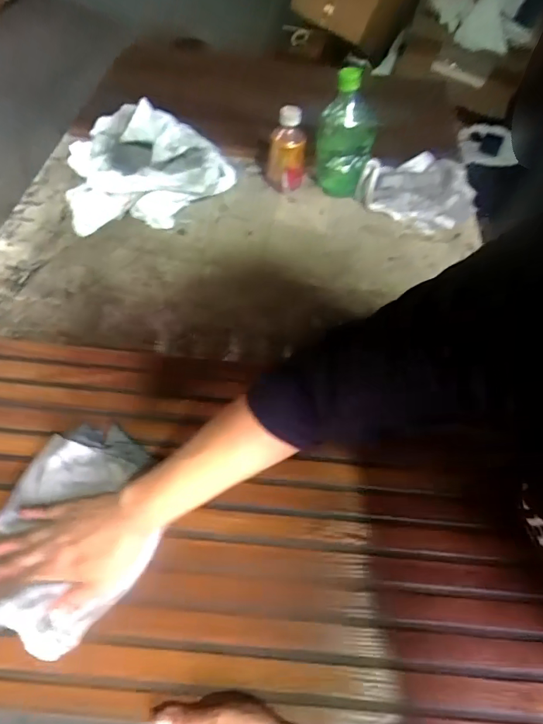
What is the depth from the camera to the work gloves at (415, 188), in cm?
81.2
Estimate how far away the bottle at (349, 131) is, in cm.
74.9
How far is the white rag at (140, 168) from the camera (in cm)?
75.8
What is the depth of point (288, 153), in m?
0.727
